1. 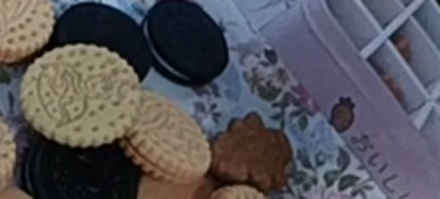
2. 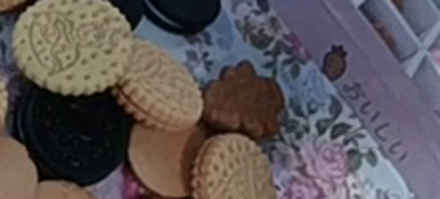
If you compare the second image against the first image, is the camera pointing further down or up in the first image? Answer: up
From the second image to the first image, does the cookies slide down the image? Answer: yes
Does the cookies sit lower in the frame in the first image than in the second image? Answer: yes
